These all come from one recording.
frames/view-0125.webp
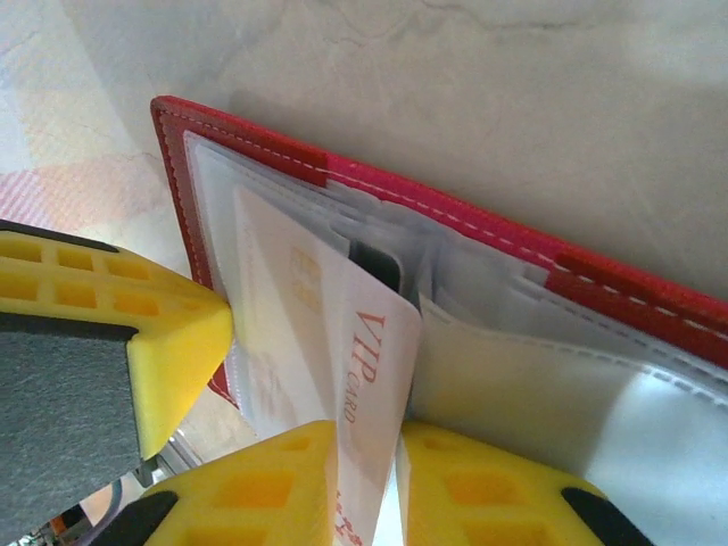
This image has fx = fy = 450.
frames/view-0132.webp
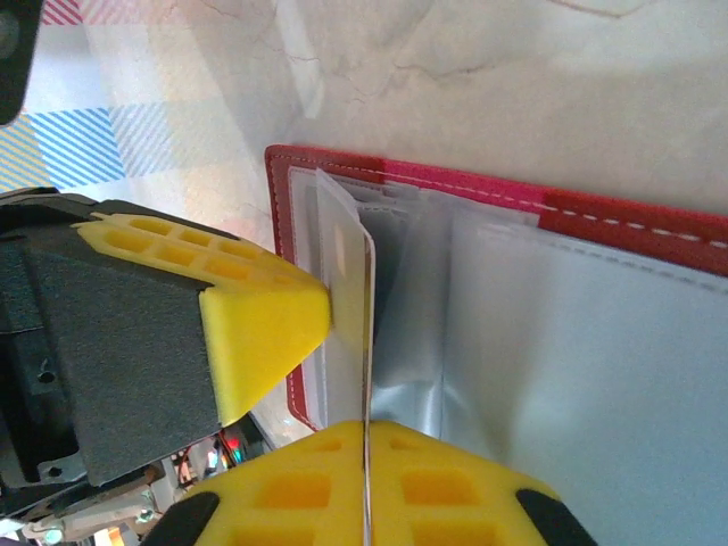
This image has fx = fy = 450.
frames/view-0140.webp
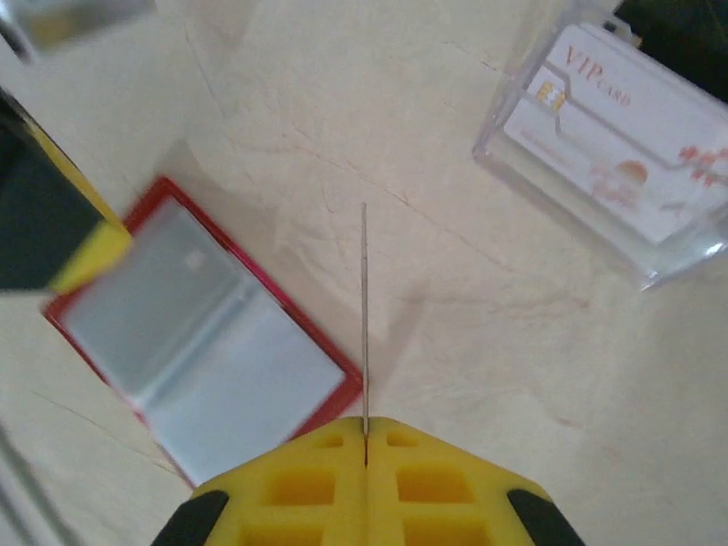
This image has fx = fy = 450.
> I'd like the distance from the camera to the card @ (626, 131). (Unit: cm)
Around 17.3 centimetres.
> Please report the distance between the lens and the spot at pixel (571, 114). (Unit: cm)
Around 18.4 centimetres.
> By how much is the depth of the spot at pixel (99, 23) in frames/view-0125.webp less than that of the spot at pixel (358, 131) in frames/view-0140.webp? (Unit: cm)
9.3 centimetres.
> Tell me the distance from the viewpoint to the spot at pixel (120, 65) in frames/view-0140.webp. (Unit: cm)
Around 26.1 centimetres.
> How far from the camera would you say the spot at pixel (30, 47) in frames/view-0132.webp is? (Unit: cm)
Around 10.9 centimetres.
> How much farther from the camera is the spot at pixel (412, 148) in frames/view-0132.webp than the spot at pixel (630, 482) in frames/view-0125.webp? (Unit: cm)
2.4 centimetres.
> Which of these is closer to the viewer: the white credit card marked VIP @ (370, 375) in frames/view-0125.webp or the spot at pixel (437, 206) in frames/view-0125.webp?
The spot at pixel (437, 206) in frames/view-0125.webp.
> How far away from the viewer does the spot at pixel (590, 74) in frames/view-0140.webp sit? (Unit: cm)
Around 17.2 centimetres.
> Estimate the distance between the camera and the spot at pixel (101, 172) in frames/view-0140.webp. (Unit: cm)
Around 25.7 centimetres.
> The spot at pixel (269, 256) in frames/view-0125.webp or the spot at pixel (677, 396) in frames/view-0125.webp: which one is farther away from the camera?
The spot at pixel (269, 256) in frames/view-0125.webp.
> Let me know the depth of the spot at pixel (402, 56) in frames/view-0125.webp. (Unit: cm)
Around 7.2 centimetres.
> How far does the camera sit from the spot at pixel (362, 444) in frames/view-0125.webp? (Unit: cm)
Around 10.3 centimetres.
